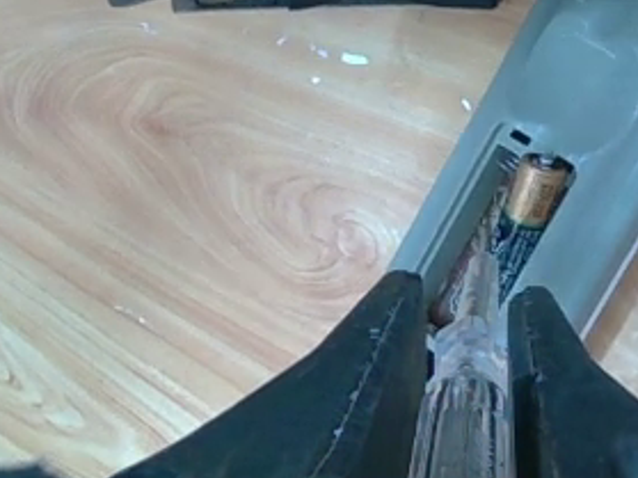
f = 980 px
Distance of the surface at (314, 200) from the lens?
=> 27.3 centimetres
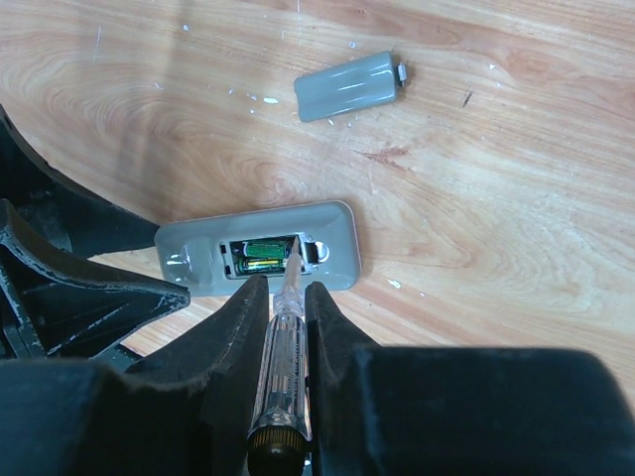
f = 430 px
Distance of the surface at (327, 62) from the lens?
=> 22.6 centimetres
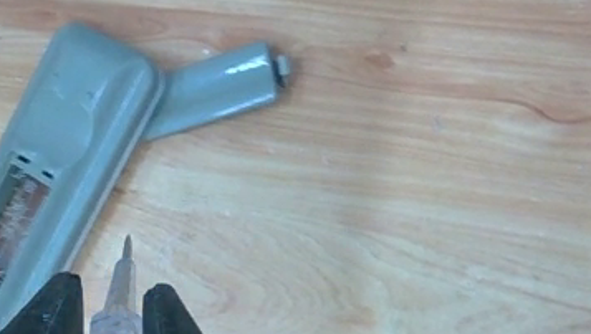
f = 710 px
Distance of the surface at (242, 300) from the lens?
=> 26.1 centimetres
